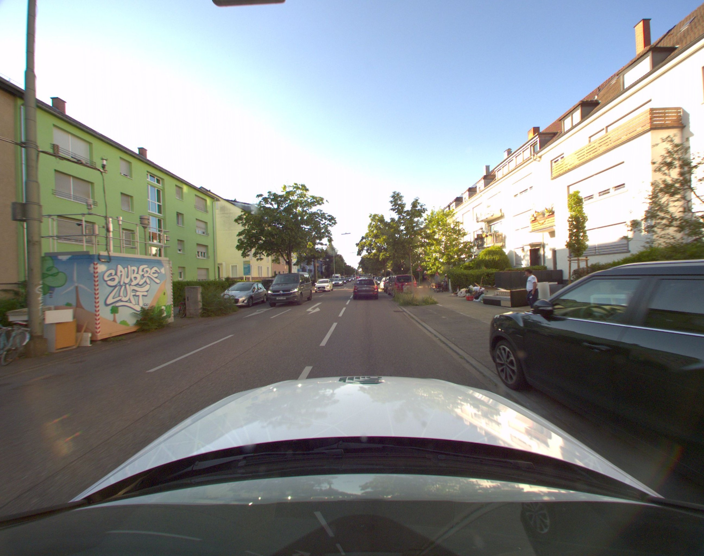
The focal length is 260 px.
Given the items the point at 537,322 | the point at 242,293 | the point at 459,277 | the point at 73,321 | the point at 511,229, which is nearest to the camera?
the point at 537,322

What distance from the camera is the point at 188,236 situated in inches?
1108

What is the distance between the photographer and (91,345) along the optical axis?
22.5ft

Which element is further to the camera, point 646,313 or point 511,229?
point 511,229

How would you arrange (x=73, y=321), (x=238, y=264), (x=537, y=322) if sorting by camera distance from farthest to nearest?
(x=238, y=264)
(x=73, y=321)
(x=537, y=322)

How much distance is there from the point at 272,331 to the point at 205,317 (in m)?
6.14

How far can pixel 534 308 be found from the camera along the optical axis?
9.36 feet

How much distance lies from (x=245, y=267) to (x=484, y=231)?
30671 mm

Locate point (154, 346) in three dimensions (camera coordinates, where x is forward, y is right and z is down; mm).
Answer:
(6492, -4976, 1710)

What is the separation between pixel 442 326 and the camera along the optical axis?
25.8ft

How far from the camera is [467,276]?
19647 mm

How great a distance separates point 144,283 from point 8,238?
41.8ft

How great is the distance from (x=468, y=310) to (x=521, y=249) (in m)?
17.0

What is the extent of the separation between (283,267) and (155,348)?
57.6 m

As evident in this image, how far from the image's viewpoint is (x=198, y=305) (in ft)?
38.5

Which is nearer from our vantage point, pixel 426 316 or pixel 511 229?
pixel 426 316

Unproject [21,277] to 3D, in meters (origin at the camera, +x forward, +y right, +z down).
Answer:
(14.32, -18.26, 0.05)

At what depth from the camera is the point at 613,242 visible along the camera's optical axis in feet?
44.9

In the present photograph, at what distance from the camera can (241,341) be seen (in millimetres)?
6513

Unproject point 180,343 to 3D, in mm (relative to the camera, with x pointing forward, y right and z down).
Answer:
(6755, -4527, 1689)

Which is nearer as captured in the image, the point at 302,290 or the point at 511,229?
the point at 302,290

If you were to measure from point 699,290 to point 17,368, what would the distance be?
970 centimetres

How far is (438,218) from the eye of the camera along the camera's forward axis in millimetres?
29937
